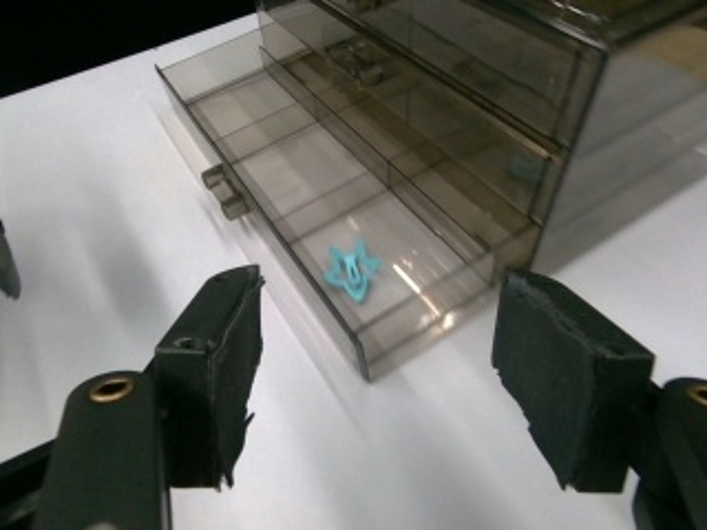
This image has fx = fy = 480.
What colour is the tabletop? White
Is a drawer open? Yes, one drawer is pulled out.
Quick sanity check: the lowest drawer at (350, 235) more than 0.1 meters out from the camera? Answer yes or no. yes
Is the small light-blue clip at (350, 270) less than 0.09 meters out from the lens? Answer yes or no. no
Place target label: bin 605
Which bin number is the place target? Bin 605
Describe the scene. A smoky, see-through drawer unit stands on a pale surface with one drawer pulled out. A small blue star-shaped item lies inside the open drawer. Two dark gripper fingers reach in from the bottom of the view.
